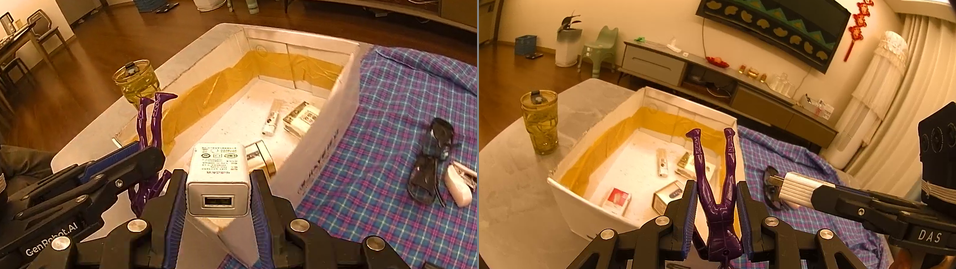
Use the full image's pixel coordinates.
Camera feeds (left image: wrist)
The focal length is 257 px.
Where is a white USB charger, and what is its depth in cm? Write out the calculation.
Pixel: (218, 180)
Edges: (187, 180), (250, 180)
Size in pixels = 250 − 187 = 63 px
Actual size ≈ 2.7 cm
Depth = focal length × actual size / size in pixels = 257 × 2.7 / 63 = 11.0 cm
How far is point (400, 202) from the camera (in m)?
0.24
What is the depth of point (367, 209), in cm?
25.9
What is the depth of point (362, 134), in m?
0.34
